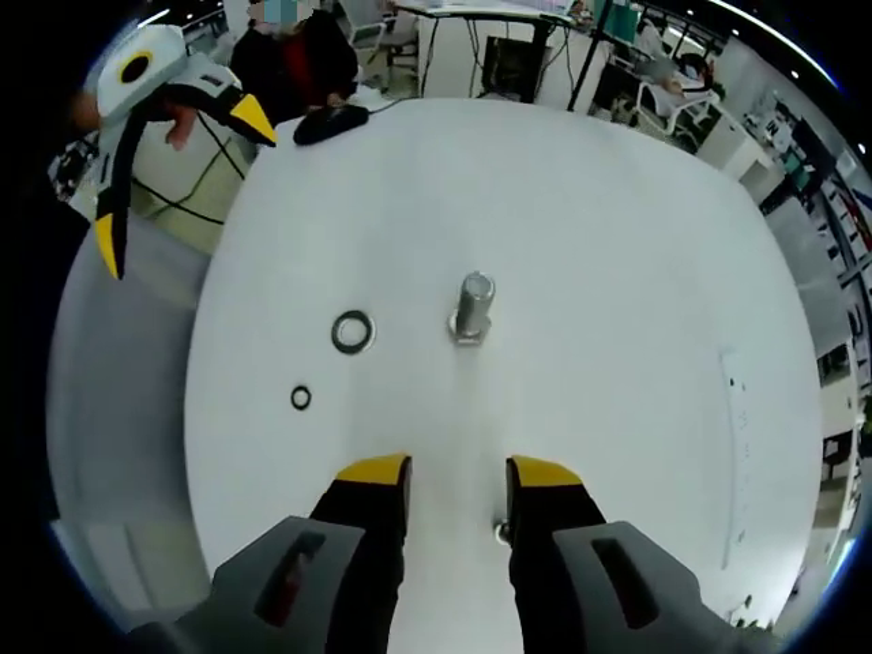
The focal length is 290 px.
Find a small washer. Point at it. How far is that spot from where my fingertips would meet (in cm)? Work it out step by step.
Where the fingertips would meet: at (454, 466), depth ≈ 12.5 cm
Small washer: at (352, 316), depth ≈ 21.9 cm
Ahead = object depth − fingertip depth = 21.9 − 12.5 = 9.4 cm
Right of the fingertips ≈ -7.8 cm
Down from the fingertips ≈ -7.5 cm
Straight-line distance = √(ahead² + right² + down²) = √(9.4² + (-7.8)² + (-7.5)²) = 14.3 cm
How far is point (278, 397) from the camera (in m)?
0.20
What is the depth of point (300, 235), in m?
0.25
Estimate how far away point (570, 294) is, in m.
0.23
